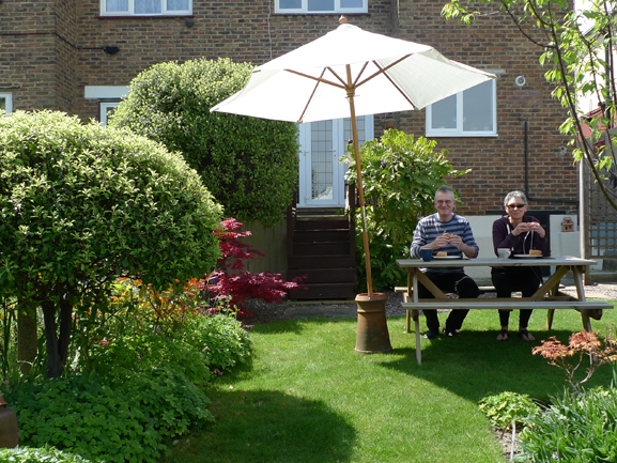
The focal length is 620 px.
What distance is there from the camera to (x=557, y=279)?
5.60 meters

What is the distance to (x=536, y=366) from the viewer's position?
16.7 feet

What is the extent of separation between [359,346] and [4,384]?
308cm

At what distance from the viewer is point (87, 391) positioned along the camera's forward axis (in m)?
3.44

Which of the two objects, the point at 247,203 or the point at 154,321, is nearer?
the point at 154,321

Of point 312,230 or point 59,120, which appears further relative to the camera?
point 312,230

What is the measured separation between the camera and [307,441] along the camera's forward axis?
3614 millimetres

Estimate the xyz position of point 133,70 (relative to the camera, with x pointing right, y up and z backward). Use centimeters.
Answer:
(-346, 319, -1222)

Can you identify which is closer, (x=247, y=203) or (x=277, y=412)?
(x=277, y=412)

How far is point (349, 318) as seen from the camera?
766cm

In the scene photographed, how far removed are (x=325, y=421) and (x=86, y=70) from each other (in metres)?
10.5

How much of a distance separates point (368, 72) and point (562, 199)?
23.9 ft

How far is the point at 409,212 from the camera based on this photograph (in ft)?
31.0

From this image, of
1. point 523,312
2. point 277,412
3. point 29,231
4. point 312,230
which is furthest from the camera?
point 312,230

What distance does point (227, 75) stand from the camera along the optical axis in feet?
30.6

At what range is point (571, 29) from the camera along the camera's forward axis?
2817mm

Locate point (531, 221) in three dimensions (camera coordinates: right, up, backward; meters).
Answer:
(2.11, 0.09, -5.98)

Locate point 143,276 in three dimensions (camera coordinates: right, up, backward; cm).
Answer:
(-97, -26, -363)

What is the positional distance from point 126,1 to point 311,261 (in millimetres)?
6887

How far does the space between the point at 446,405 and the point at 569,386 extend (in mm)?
1001

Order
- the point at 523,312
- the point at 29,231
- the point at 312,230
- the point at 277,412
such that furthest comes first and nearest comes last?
the point at 312,230 → the point at 523,312 → the point at 277,412 → the point at 29,231

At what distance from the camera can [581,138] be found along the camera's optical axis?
2.82m

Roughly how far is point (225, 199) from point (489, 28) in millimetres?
6511
